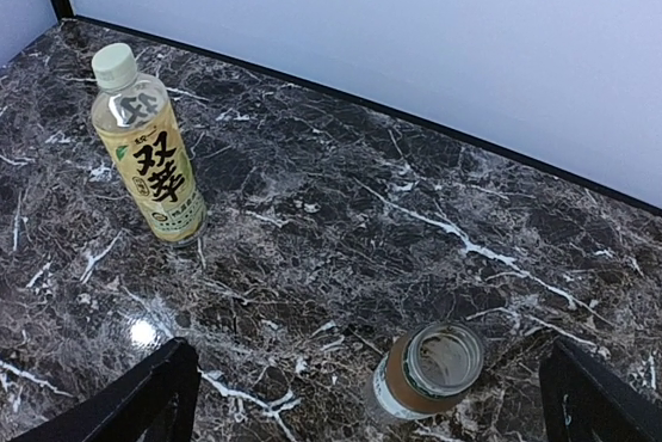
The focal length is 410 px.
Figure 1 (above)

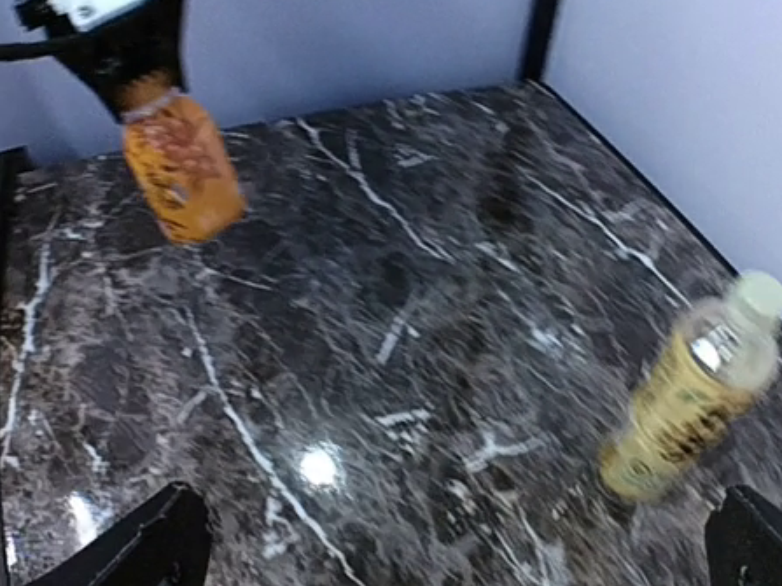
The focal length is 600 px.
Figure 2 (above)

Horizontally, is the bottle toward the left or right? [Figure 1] Left
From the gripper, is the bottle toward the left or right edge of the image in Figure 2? Right
